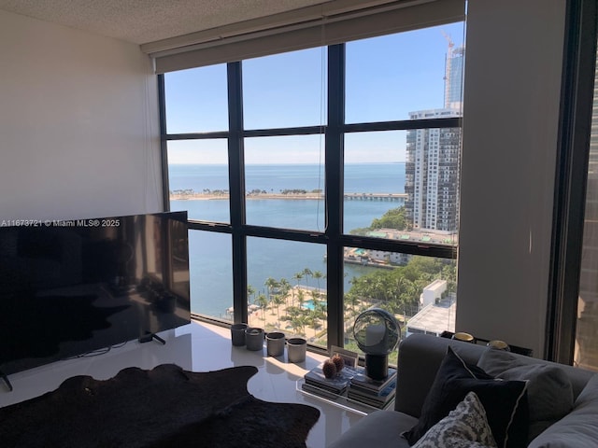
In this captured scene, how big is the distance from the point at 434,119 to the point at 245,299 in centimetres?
218

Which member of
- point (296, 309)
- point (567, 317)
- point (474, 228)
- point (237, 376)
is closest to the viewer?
point (567, 317)

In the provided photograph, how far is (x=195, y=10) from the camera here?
3027 millimetres

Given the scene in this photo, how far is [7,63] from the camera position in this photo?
10.0ft

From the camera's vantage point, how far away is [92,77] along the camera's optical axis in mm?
3580

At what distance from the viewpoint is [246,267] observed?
3842 mm

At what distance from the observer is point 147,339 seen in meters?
3.58

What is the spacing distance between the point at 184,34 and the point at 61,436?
300 centimetres

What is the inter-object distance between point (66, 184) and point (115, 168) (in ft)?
1.47

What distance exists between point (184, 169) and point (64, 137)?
1.04 m

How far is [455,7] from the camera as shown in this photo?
254 centimetres

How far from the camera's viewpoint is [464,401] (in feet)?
4.62

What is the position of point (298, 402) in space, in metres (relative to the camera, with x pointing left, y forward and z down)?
(0.00, 2.65, 1.09)

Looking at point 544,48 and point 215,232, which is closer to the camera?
point 544,48

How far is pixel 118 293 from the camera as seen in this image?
3.28 m

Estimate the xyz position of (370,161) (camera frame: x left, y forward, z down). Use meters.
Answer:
(-0.50, 3.06, -0.44)

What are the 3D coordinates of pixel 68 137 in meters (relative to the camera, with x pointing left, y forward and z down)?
(1.82, 3.44, -0.68)

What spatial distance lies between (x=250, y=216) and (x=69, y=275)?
4.79ft

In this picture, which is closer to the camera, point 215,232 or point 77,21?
point 77,21

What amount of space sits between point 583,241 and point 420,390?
1022 millimetres

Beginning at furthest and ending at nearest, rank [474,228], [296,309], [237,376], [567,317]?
1. [296,309]
2. [237,376]
3. [474,228]
4. [567,317]

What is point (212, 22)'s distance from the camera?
10.8ft

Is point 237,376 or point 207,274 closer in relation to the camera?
point 237,376
